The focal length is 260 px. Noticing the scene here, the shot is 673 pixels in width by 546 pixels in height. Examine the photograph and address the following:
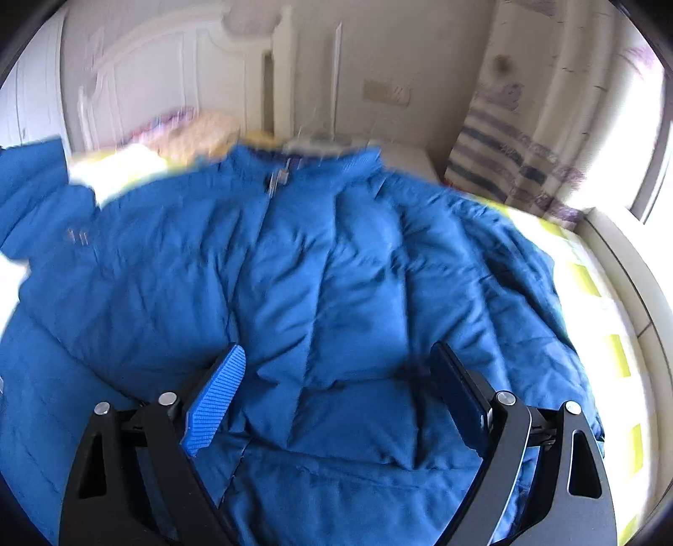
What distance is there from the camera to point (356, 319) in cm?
13.2

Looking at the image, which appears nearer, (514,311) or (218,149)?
(514,311)

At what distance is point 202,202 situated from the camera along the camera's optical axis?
210 millimetres

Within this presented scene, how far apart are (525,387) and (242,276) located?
0.549 ft

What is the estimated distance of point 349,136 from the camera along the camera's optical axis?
0.887 metres

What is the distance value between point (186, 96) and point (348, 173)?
111.6 centimetres

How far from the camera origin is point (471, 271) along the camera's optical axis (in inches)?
6.11

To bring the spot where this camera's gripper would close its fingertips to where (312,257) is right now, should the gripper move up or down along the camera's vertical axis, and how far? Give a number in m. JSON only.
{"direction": "up", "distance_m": 0.049}

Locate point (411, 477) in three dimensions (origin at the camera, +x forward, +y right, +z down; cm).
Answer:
(7.8, 2.9, 8.1)

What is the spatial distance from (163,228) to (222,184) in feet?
0.302

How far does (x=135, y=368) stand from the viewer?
0.101 meters

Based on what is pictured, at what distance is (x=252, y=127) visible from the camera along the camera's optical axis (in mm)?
898

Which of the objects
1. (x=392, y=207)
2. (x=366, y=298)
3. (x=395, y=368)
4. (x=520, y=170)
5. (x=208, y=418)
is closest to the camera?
(x=208, y=418)

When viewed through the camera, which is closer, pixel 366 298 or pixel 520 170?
pixel 366 298

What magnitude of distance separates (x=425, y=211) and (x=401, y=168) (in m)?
0.583

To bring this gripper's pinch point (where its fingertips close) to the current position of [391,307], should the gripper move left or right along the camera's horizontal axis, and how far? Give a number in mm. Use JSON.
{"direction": "right", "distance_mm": 27}

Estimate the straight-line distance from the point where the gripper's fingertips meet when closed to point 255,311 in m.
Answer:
0.049

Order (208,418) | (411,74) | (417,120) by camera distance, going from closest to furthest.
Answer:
(208,418), (411,74), (417,120)

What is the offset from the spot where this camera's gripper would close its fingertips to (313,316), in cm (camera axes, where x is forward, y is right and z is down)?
(0.4, -1.5, -1.6)

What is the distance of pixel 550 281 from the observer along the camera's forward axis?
149 mm

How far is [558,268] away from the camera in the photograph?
0.226m

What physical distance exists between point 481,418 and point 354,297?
0.302ft

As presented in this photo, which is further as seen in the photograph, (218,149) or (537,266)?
(218,149)

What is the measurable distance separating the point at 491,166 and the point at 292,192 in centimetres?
62.9

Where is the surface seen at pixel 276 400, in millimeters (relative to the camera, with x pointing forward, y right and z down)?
(103, -27, 54)

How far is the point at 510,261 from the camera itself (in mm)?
156

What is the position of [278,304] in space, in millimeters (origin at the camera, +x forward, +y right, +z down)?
(134, -32, 14)
